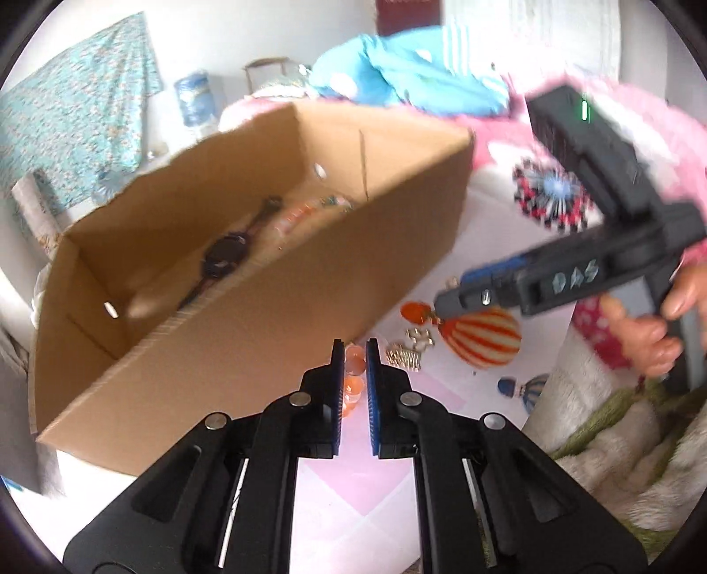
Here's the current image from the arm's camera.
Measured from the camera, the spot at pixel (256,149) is 0.292 meters away.
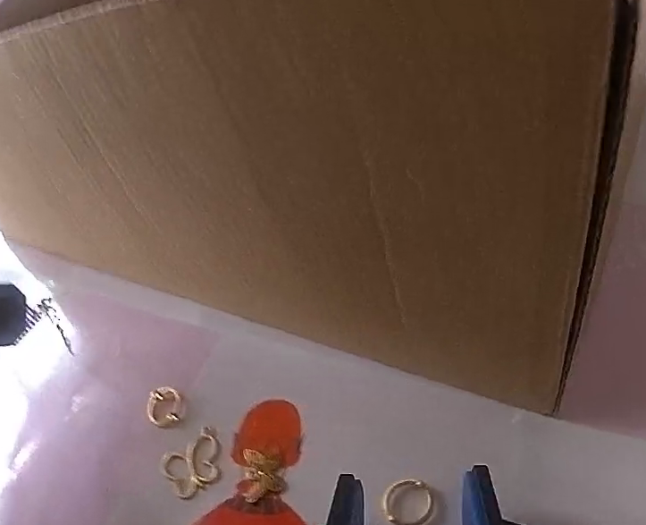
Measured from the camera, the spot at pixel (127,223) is 0.180 meters away.
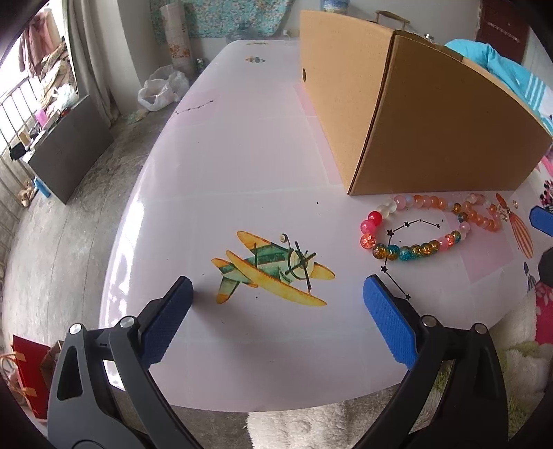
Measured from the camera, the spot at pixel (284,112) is 0.237 meters away.
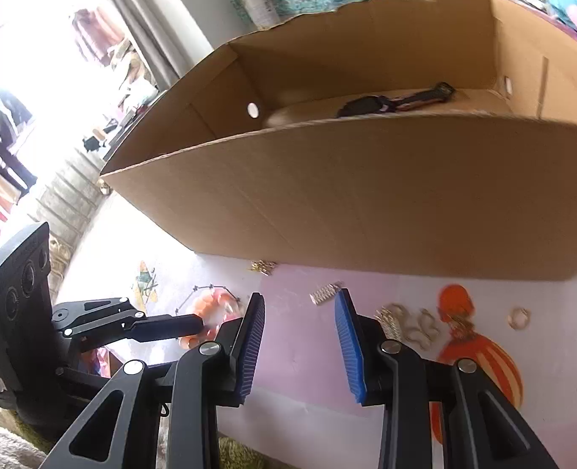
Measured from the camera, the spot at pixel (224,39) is 1.487 meters away.
